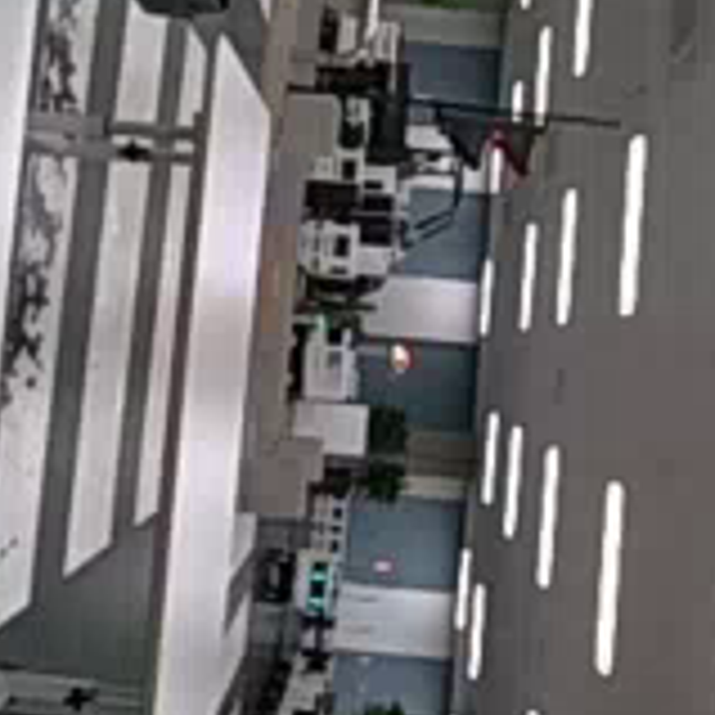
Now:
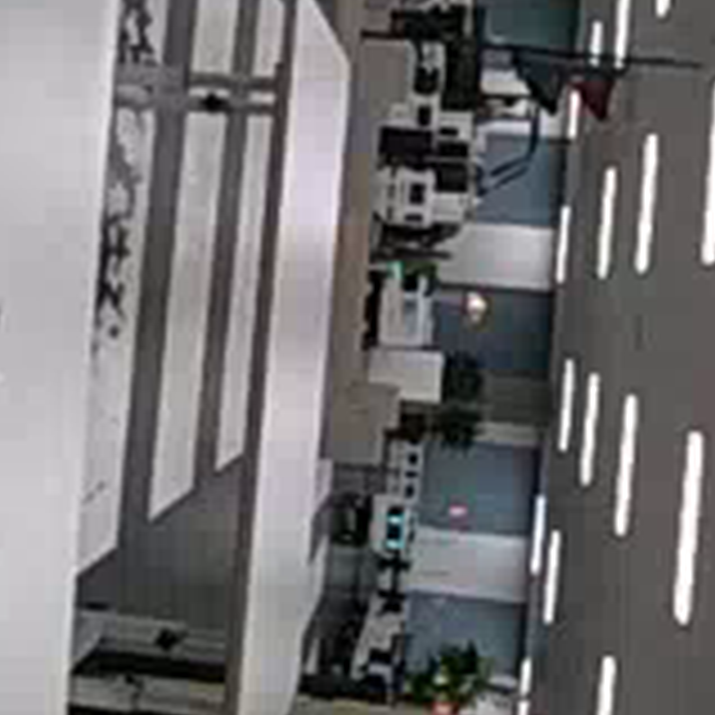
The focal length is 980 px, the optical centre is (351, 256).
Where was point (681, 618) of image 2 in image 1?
[603, 670]
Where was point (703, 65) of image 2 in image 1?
[619, 123]
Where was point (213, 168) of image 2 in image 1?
[135, 217]
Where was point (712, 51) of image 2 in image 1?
[627, 110]
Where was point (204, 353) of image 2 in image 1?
[124, 405]
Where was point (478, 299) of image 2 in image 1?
[403, 352]
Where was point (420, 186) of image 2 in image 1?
[345, 239]
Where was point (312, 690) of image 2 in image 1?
out of view
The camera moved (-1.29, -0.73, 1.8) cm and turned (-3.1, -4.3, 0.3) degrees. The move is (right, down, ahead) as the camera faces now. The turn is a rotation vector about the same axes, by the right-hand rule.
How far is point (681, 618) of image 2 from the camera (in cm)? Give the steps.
Same point in image 1: (603, 670)
Lens distortion: small
Without the rotation = (603, 670) rotated by (3.1, 4.3, -0.3) degrees = (679, 616)
Parallax in x = 679 - 681 = -2 px, too small to triangulate
Depth ≈ 654.2 cm
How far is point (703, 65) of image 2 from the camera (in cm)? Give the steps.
Same point in image 1: (619, 123)
Lens distortion: small
Without the rotation = (619, 123) rotated by (3.1, 4.3, -0.3) degrees = (702, 63)
Parallax in y = 63 - 65 = -2 px, too small to triangulate
Depth ≈ 726.7 cm
